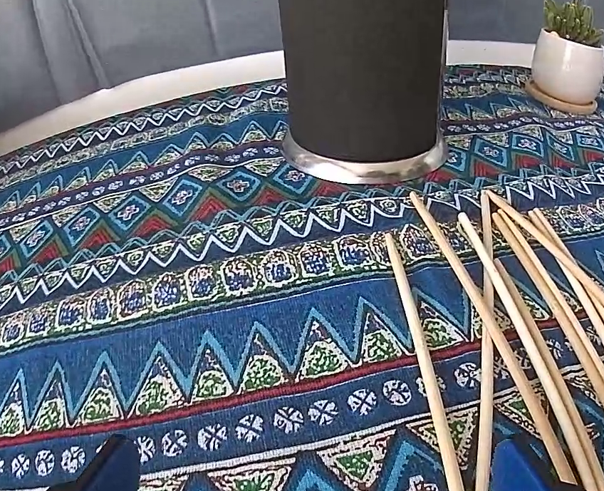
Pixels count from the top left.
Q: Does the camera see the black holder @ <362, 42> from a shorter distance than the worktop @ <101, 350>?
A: No
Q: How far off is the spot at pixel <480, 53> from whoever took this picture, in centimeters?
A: It's roughly 56.0 cm from the lens.
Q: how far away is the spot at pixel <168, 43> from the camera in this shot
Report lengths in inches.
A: Its depth is about 19.1 in.
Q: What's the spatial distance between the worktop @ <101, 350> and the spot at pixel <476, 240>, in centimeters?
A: Just about 19.0 cm.
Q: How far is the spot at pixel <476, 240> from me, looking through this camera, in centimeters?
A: Roughly 20.9 cm.
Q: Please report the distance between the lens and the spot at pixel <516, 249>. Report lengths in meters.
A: Looks like 0.212 m.
